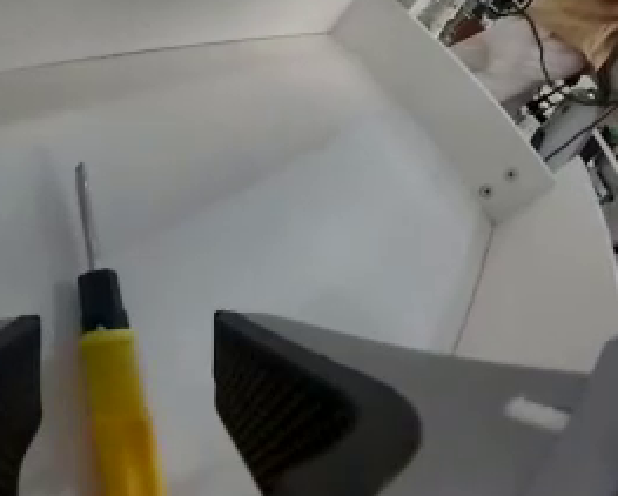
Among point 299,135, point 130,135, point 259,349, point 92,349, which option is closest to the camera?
point 259,349

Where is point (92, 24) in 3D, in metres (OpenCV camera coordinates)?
(-0.107, -0.120, 0.140)

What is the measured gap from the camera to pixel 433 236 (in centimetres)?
32.5

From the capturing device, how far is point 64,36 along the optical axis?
0.132 m

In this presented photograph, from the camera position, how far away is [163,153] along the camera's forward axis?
17.2 centimetres

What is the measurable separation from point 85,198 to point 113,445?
96 millimetres

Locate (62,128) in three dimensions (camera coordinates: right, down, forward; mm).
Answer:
(-114, -55, 135)

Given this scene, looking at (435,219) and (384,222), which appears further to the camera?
(435,219)

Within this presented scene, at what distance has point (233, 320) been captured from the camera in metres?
0.096

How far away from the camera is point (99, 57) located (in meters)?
0.165

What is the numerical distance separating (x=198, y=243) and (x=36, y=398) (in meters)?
0.103

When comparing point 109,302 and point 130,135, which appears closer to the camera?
point 109,302

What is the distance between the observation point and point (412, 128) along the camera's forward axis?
401 millimetres

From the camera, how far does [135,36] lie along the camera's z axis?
0.173m

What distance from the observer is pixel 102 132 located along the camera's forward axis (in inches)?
5.90

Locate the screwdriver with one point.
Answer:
(121, 457)

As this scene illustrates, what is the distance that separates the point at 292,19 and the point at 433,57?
164 mm

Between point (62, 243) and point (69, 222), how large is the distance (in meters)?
0.010
